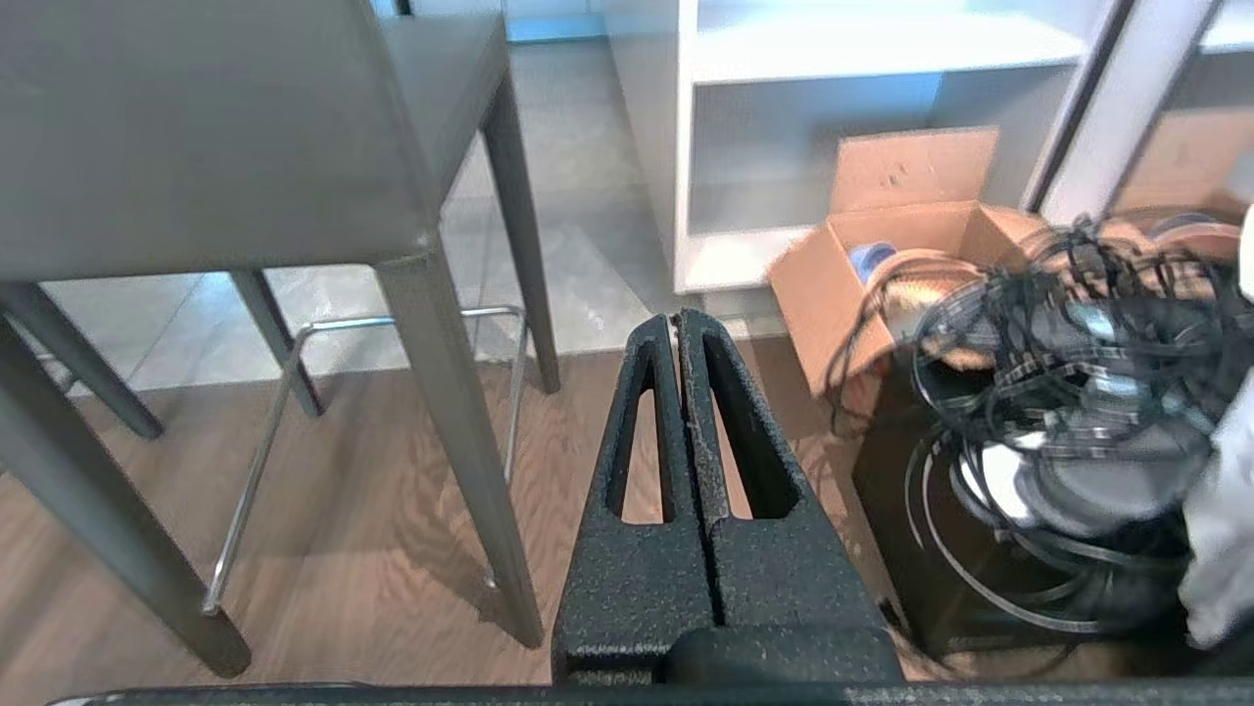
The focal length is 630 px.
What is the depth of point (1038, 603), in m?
0.597
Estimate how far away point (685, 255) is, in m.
1.037
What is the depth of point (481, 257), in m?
1.377
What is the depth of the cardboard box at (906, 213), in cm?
96.8
